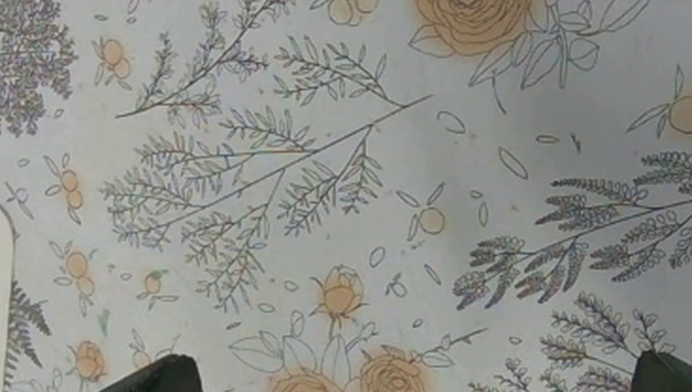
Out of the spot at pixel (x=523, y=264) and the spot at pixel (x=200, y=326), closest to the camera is the spot at pixel (x=523, y=264).
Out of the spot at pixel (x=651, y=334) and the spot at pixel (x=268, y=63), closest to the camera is the spot at pixel (x=651, y=334).
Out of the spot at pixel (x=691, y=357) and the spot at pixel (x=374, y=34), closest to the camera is the spot at pixel (x=691, y=357).
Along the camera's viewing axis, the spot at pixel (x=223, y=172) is 12.5 inches out.
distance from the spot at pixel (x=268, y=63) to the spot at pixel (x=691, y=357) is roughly 6.9 inches
